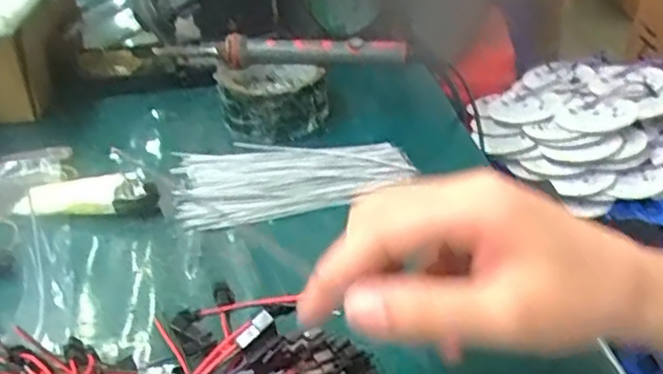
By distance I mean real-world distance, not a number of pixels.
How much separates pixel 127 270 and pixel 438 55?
33.30 inches

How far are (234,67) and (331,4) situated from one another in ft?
1.011

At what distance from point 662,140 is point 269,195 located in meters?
0.825

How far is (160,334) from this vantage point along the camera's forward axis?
0.361 meters

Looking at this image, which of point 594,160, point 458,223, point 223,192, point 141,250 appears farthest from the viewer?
point 594,160

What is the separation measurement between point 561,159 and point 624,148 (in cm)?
9.2

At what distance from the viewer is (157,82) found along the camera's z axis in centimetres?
60.8

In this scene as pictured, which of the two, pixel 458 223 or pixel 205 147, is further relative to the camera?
pixel 205 147

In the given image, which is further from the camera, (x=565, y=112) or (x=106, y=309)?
(x=565, y=112)

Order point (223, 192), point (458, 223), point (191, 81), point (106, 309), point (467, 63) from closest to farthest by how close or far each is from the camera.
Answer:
point (458, 223), point (106, 309), point (223, 192), point (191, 81), point (467, 63)

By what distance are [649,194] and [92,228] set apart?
2.765ft

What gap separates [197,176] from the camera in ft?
1.556

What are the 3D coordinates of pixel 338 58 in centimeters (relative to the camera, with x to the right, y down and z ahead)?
(0.5, -9.9, 53.3)

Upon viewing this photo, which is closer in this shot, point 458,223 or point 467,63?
point 458,223

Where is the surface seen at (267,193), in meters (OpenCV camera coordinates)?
(-0.042, 0.004, 0.455)

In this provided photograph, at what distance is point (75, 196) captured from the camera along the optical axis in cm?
44.8

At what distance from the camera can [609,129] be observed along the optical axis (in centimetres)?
103.6

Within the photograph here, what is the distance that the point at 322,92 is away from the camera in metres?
0.527

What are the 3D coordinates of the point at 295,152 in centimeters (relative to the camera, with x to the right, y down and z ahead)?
(-2.5, -2.4, 48.9)

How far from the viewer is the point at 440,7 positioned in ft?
3.661

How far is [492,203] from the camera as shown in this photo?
252 mm

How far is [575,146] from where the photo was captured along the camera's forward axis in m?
1.041
